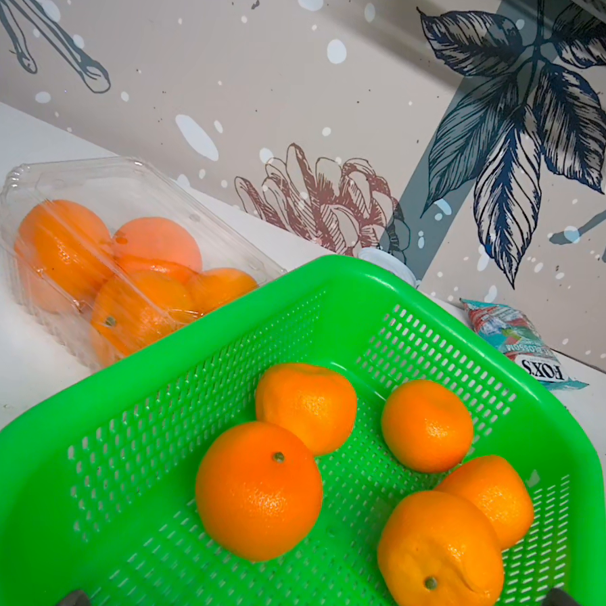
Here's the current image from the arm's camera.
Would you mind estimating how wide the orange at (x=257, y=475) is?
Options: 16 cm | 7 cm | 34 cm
7 cm
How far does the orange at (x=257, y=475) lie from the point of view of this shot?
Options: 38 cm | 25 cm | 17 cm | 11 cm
25 cm
